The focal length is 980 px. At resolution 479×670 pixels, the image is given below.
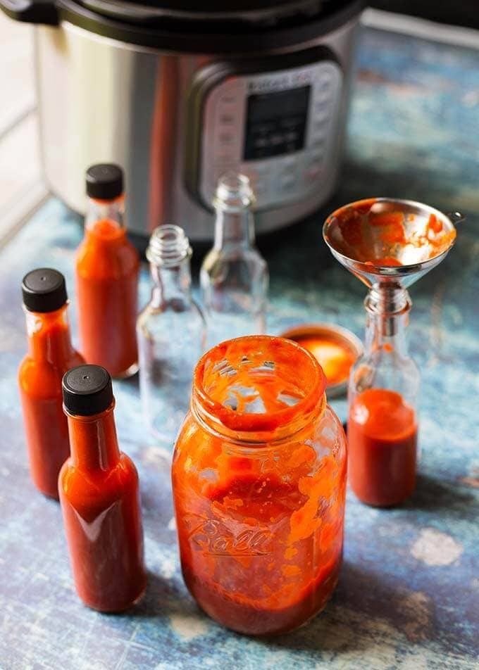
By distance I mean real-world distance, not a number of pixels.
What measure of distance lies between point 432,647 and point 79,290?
0.50 metres

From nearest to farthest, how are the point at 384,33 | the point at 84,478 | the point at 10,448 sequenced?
the point at 84,478 < the point at 10,448 < the point at 384,33

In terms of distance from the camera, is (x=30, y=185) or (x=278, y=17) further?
(x=30, y=185)

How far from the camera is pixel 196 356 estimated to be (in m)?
1.08

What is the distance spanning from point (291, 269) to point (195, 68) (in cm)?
30

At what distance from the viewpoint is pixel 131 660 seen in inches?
31.9

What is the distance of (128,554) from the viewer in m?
0.83

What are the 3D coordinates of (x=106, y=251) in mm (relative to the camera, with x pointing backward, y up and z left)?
(-1019, 87, 139)

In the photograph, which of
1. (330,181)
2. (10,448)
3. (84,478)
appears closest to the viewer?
(84,478)

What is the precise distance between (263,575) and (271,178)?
21.0 inches

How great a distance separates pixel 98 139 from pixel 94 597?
545 millimetres

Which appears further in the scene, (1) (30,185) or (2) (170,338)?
(1) (30,185)

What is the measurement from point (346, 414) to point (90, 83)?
469 mm

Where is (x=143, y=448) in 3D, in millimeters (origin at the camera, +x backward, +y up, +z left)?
(-1006, -117, 99)

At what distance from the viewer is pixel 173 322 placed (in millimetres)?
1053

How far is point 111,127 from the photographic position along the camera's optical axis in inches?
44.3

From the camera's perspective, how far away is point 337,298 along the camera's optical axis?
1.20m

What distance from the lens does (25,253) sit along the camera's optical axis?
1.27m

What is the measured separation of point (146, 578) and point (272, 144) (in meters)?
0.53

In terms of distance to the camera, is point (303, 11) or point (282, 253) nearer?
point (303, 11)

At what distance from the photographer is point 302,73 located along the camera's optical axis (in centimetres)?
110

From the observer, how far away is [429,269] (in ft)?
2.61

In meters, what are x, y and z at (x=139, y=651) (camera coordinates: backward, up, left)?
(-0.82, -0.26, 0.08)
